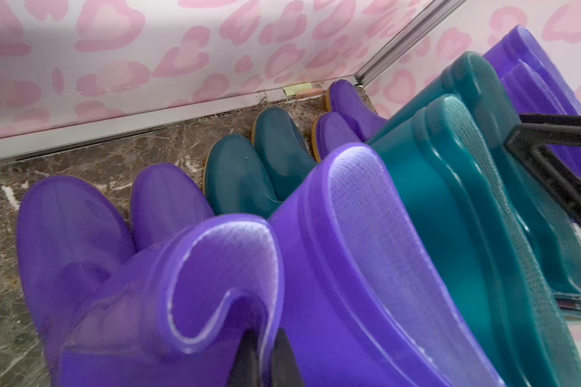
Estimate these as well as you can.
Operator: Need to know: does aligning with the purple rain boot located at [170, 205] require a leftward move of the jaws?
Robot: Yes.
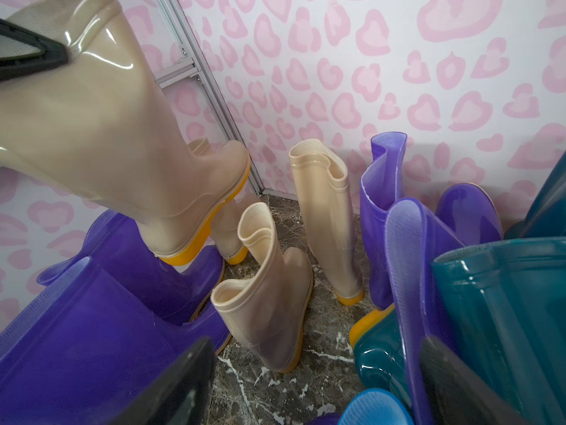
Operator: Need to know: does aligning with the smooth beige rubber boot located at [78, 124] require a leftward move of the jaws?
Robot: Yes.
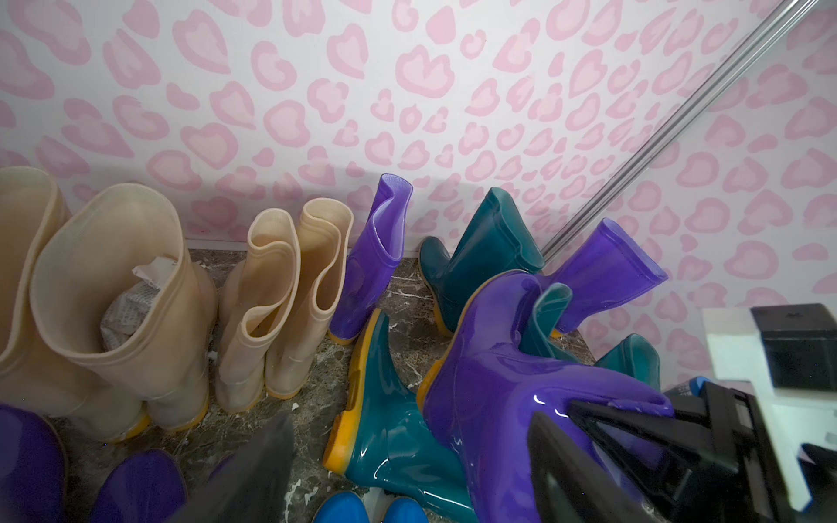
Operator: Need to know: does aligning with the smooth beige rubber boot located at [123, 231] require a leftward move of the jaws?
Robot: Yes.
